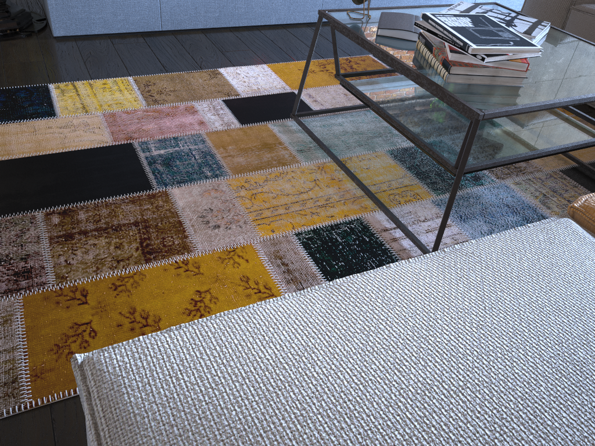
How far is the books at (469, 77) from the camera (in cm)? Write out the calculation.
Edge pixels: (415, 48), (523, 85)
Real span ≈ 30.0 cm
Span in the image = √((523 - 415)² + (85 - 48)²) = 114 px
Focal length ≈ 520 px
Depth = focal length × real span / span in the image = 520 × 30.0 / 114 = 136.8 cm
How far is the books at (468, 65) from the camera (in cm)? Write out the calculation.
Edge pixels: (418, 39), (527, 69)
Real span ≈ 29.5 cm
Span in the image = √((527 - 418)² + (69 - 39)²) = 113 px
Depth = focal length × real span / span in the image = 520 × 29.5 / 113 = 135.8 cm
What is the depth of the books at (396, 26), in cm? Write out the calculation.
Edge pixels: (378, 22), (420, 30)
Real span ≈ 12.8 cm
Span in the image = √((420 - 378)² + (30 - 22)²) = 43 px
Depth = focal length × real span / span in the image = 520 × 12.8 / 43 = 154.8 cm
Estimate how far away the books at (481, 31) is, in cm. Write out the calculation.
Edge pixels: (422, 14), (540, 50)
Real span ≈ 31.4 cm
Span in the image = √((540 - 422)² + (50 - 14)²) = 123 px
Depth = focal length × real span / span in the image = 520 × 31.4 / 123 = 132.7 cm
